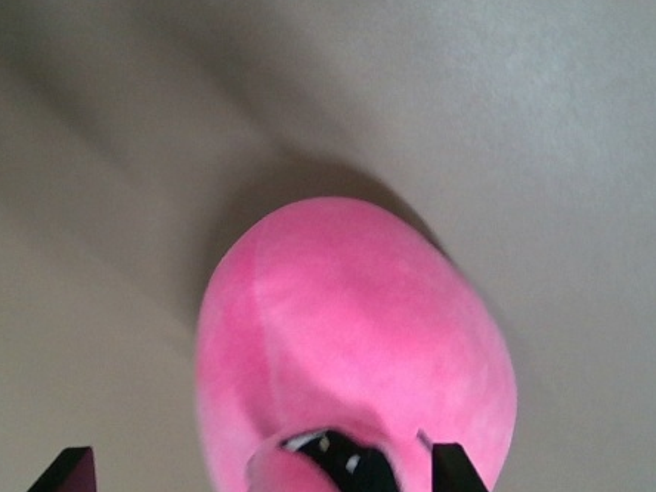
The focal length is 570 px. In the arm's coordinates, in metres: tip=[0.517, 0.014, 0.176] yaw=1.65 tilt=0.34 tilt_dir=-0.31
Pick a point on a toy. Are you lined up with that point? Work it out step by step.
Toy: at (349, 347)
Spot straight below the gripper: (299, 312)
Gap right in the picture ≈ 0.021 m
Gap up in the picture ≈ -0.009 m
Picture right, in the arm's axes = (cos(yaw), sin(yaw)) = (cos(1.65), sin(1.65)) = (-0.079, 0.997)
Picture up, in the arm's axes = (-sin(yaw), cos(yaw)) = (-0.997, -0.079)
Move = gap right × picture right + gap up × picture up = 0.021 × (-0.079, 0.997) + (-0.009) × (-0.997, -0.079) = (0.007, 0.022) m
Goal = tip + move = (0.517, 0.014) + (0.007, 0.022) = (0.524, 0.036) m
Distance to move = √(0.007² + 0.022²) = 0.023 m
Lined up (within 0.02 m)? 0.023 ≥ 0.02, so no
